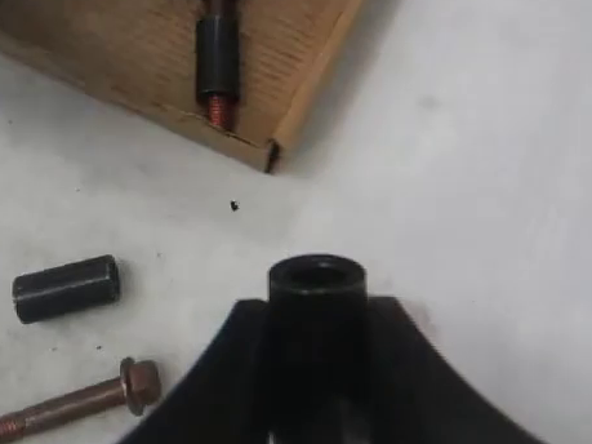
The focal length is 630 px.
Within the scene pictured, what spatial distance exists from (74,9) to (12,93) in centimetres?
4.4

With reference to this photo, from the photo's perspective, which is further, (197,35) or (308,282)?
(197,35)

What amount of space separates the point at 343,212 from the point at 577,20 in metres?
0.145

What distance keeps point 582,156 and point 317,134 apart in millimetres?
117

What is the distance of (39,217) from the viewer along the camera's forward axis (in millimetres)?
253

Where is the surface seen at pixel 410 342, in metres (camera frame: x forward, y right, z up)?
(0.098, 0.017, -0.018)

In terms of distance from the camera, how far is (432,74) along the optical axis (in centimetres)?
27.6

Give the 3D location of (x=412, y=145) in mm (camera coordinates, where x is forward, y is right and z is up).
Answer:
(269, 50, 33)

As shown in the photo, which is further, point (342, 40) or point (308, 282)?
point (342, 40)

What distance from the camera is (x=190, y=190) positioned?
25.9cm

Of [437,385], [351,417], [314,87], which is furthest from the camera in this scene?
[314,87]

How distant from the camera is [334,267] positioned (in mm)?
118

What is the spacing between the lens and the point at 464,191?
0.877ft

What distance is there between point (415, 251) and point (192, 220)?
9.2 cm

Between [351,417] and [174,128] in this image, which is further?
[174,128]

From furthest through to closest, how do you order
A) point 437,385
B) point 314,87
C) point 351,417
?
point 314,87 → point 351,417 → point 437,385

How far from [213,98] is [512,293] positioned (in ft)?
0.477

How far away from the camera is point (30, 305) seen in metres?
0.230

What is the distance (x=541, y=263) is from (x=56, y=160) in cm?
20.3

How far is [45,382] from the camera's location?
243 millimetres

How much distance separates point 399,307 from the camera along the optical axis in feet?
0.370

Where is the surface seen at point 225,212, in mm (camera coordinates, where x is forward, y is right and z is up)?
(259, -29, 4)

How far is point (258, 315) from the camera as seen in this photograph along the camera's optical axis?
0.358ft
